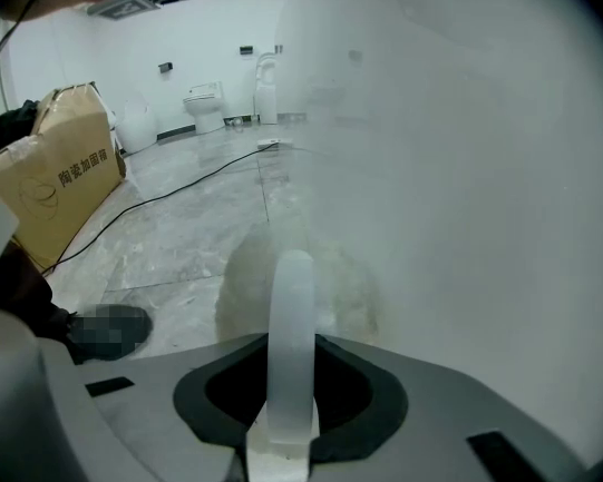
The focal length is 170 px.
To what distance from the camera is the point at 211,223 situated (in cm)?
40.3

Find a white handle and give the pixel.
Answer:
[292,331]

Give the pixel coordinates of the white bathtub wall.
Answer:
(469, 196)

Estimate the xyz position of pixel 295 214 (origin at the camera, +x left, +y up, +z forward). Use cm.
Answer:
(1.4, 6.9, 43.3)

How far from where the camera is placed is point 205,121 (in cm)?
163.9

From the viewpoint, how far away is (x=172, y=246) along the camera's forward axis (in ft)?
1.119

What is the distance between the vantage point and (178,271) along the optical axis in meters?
0.294

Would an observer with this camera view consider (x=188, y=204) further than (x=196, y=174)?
No

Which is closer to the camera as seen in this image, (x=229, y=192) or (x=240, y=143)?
(x=229, y=192)

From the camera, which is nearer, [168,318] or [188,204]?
[168,318]

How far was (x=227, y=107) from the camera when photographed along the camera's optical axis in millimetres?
2035

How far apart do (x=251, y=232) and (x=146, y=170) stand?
1.037 m

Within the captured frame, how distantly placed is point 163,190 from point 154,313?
0.552 metres

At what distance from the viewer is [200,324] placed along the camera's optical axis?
0.225 m

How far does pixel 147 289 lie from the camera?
0.255 meters

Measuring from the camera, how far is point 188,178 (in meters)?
0.623

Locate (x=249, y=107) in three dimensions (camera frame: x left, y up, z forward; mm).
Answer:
(757, 2015, 2114)

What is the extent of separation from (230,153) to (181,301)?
0.913 metres

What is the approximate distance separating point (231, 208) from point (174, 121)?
2896mm
